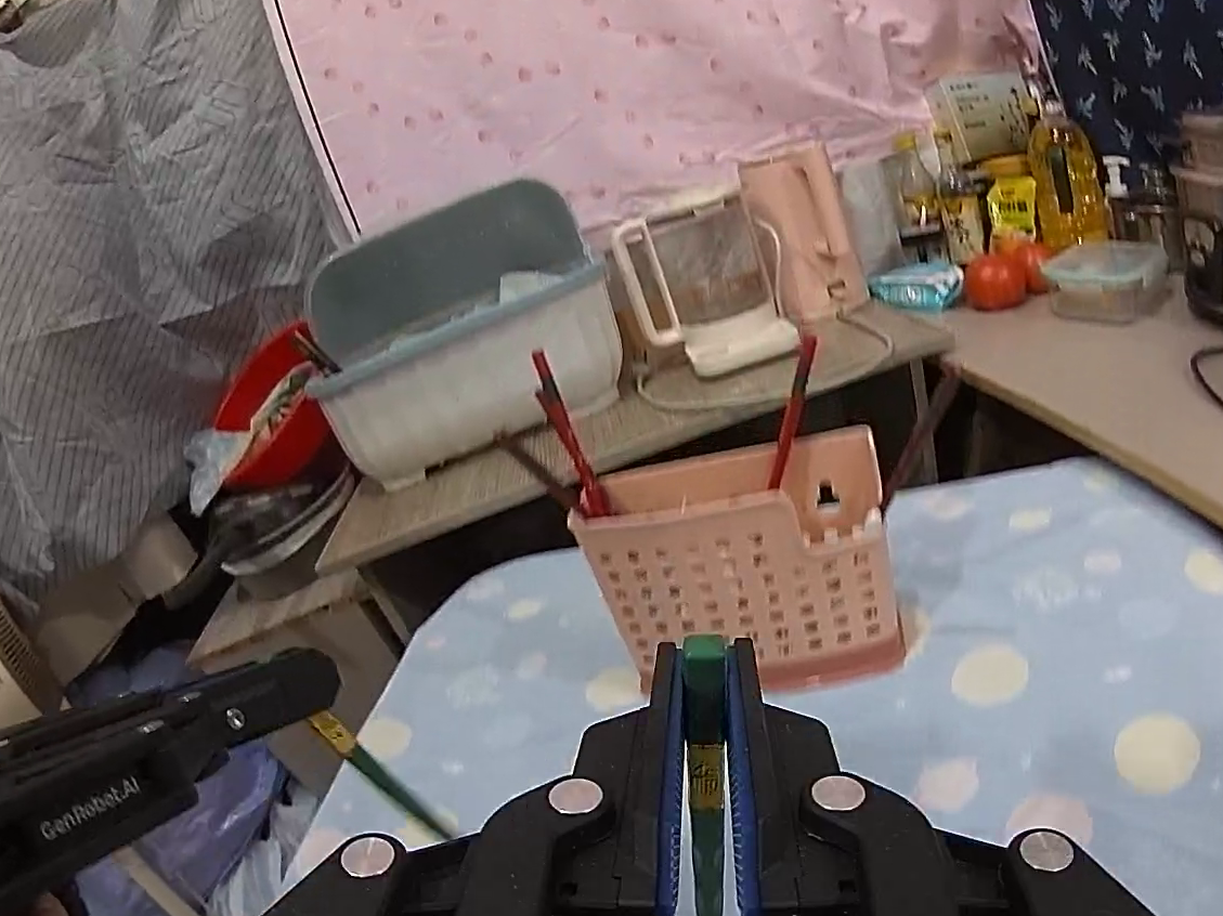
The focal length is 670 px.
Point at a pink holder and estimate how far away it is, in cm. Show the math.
Location: (698, 546)
Edge pixels: (605, 600), (887, 546)
Apparent span = √((887 − 605)² + (600 − 546)²) = 287 px
Physical span ≈ 17.9 cm
Distance from the camera = focal length × physical span ÷ apparent span = 670 × 17.9 ÷ 287 = 41.8 cm
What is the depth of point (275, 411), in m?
0.82
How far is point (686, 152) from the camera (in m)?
0.94
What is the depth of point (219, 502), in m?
0.79
